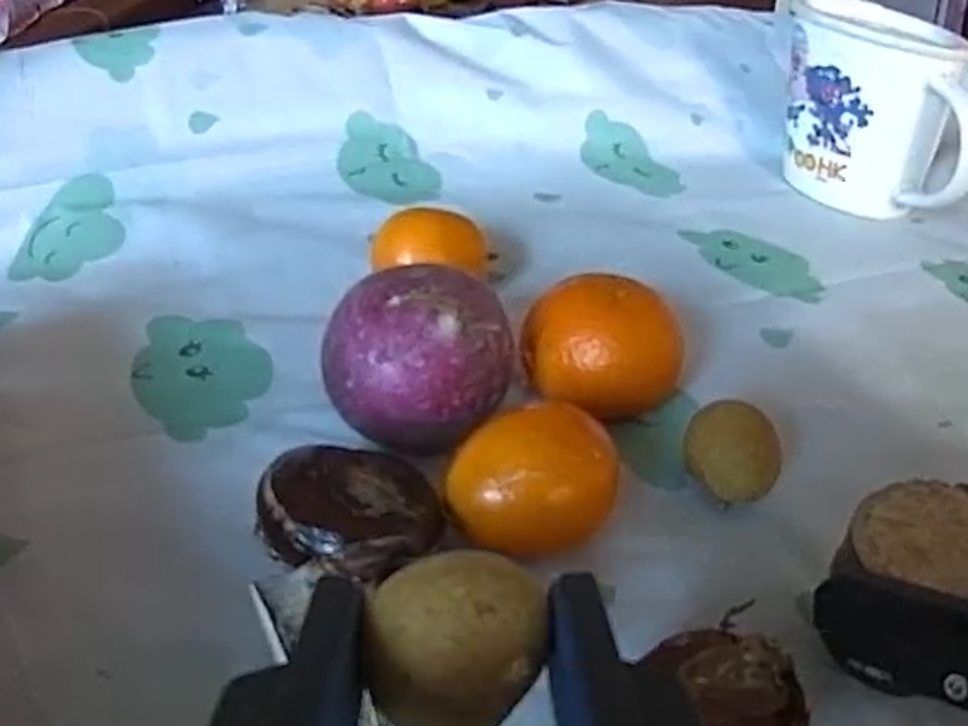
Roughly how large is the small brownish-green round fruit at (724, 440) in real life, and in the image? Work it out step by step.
True size ≈ 2.8 cm
Edges: (696, 412), (771, 487)
Size in pixels = √((771 − 696)² + (487 − 412)²) = 106 px
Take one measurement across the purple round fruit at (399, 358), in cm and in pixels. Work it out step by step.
True size ≈ 4.9 cm
Edges: (322, 358), (516, 358)
Size in pixels = 516 − 322 = 194 px
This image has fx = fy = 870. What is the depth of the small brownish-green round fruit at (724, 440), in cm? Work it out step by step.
Depth = focal length × true size ÷ size in pixels = 870 × 2.8 ÷ 106 = 23.0 cm
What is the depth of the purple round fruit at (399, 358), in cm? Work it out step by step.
Depth = focal length × true size ÷ size in pixels = 870 × 4.9 ÷ 194 = 22.0 cm
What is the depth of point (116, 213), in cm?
34.0
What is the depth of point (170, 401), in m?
0.247
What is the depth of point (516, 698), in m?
0.108
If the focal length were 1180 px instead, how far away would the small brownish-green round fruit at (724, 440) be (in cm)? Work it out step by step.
Depth = focal length × true size ÷ size in pixels = 1180 × 2.8 ÷ 106 = 31.2 cm
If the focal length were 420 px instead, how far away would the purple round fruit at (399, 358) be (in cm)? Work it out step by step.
Depth = focal length × true size ÷ size in pixels = 420 × 4.9 ÷ 194 = 10.6 cm
